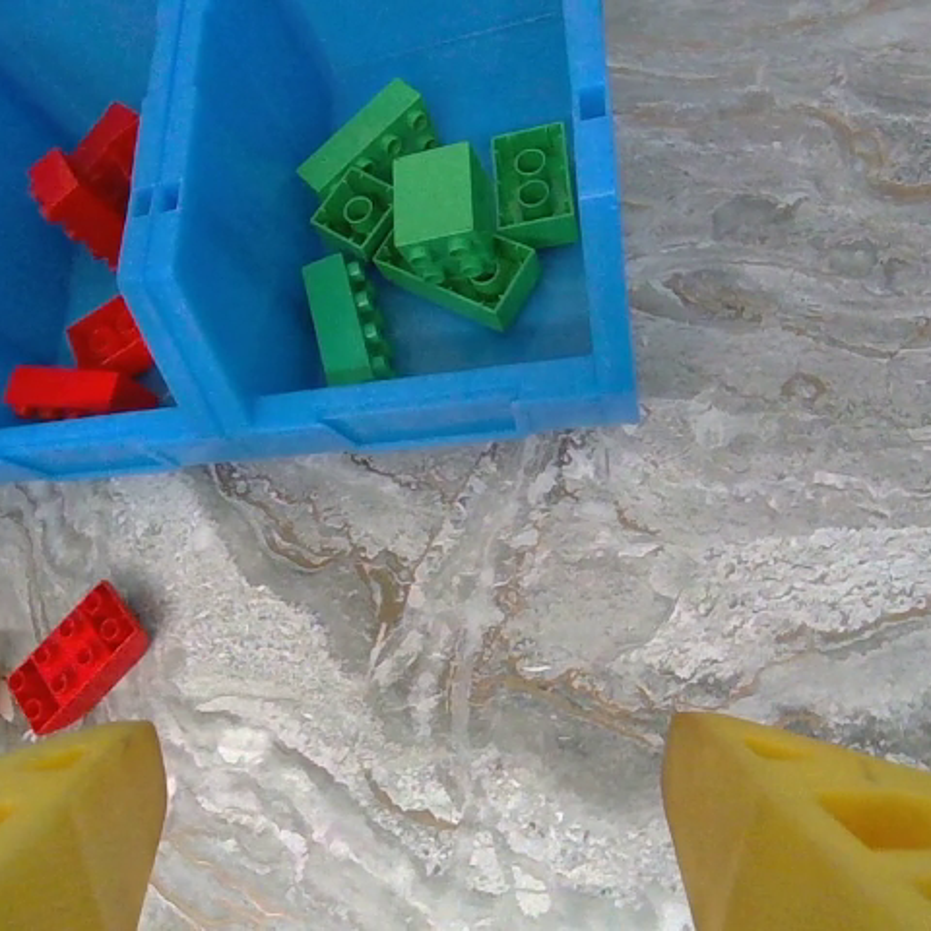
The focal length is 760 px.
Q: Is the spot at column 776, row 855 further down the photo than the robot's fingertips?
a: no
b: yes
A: b
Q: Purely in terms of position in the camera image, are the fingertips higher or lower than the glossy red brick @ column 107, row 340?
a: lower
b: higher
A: a
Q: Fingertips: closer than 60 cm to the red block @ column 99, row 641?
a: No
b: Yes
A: b
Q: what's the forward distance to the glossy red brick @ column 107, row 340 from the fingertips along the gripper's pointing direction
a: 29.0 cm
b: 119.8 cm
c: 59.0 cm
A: a
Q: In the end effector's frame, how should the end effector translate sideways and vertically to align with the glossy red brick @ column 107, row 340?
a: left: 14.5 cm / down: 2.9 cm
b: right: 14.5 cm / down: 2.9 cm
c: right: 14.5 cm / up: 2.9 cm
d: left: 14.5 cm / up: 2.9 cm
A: a
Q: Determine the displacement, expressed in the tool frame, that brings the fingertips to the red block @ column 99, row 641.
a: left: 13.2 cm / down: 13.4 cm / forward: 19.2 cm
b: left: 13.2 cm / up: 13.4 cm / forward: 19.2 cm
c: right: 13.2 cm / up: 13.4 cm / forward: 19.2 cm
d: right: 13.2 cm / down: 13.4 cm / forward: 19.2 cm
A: a
